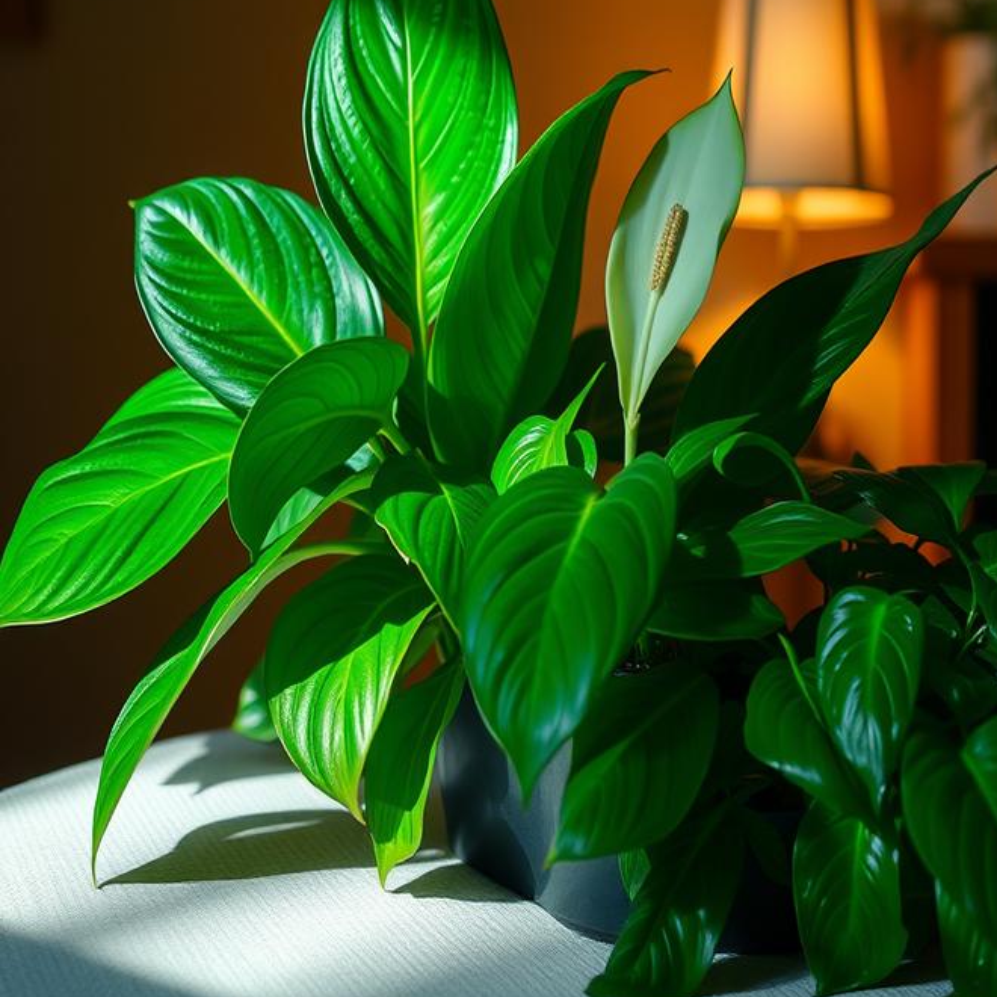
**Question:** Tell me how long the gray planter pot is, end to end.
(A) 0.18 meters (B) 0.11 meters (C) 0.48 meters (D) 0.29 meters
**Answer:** (A) 0.18 meters

